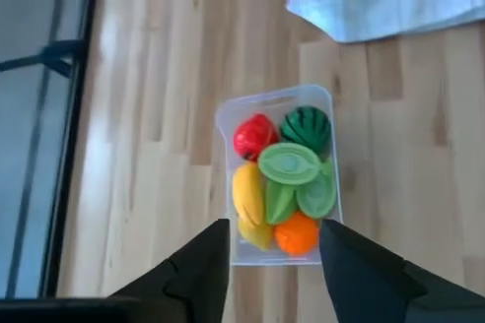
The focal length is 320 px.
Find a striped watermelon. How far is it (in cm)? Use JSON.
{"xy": [306, 126], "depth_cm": 37.1}
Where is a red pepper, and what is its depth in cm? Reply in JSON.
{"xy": [254, 136], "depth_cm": 40.3}
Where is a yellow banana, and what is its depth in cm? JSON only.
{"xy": [247, 201], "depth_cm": 38.1}
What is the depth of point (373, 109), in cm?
41.0
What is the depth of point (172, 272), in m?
0.07
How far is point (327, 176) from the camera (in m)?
0.37
